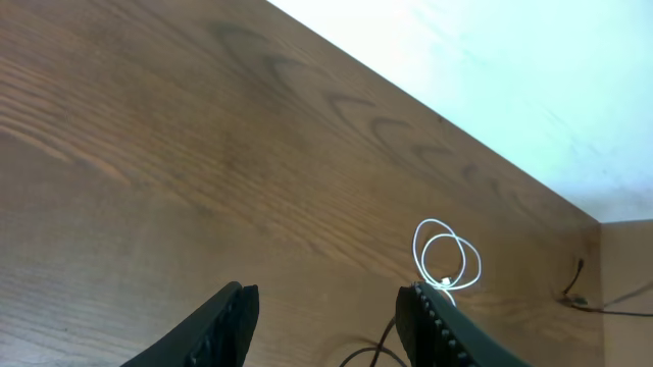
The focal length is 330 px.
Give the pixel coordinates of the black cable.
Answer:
(380,346)

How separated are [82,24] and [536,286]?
92.2cm

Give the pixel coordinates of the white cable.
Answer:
(447,259)

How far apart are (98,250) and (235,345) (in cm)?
36.5

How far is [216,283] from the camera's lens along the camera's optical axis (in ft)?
1.35

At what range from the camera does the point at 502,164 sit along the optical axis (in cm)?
75.1

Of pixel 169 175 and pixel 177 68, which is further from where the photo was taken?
pixel 177 68

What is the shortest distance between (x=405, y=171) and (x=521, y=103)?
0.24 m

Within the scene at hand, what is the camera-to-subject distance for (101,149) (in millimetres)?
379

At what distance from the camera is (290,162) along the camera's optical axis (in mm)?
492

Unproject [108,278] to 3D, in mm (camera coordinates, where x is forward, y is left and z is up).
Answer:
(359, 240, -104)

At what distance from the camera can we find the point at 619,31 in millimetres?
434

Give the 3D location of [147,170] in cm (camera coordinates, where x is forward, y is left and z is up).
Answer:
(39.7, 21.9, 1.6)

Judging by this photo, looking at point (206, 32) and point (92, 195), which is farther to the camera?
point (206, 32)

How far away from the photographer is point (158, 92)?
421 mm

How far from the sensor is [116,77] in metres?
0.40

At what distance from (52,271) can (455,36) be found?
59.5 cm

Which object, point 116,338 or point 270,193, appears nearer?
point 116,338

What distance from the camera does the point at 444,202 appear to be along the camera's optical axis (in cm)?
63.4
